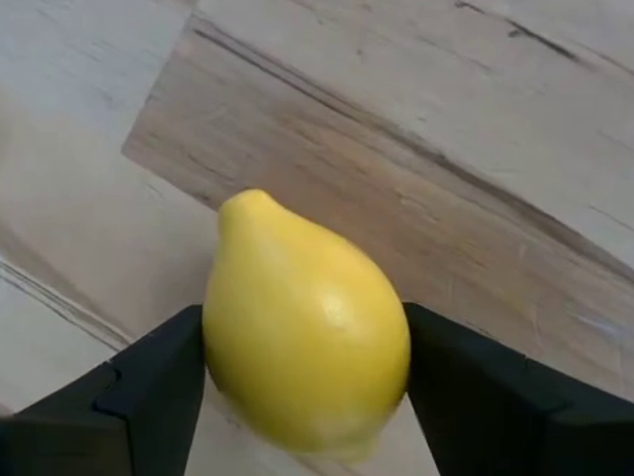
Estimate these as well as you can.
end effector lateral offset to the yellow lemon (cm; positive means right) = -0.3
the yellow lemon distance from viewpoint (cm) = 8.7
